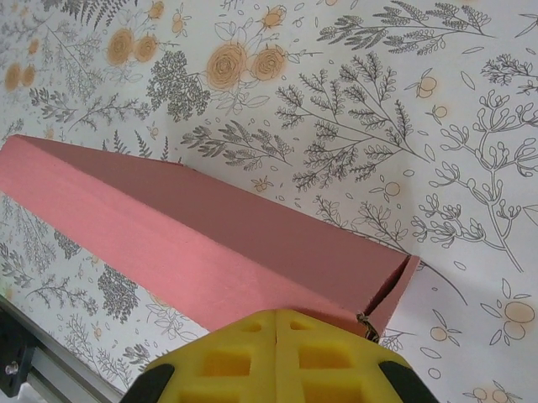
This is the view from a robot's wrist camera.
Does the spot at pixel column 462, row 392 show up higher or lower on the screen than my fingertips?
lower
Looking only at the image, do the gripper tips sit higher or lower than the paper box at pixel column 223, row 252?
lower
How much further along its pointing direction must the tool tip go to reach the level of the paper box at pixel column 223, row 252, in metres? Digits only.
0.018
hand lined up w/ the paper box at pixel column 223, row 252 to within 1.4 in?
yes
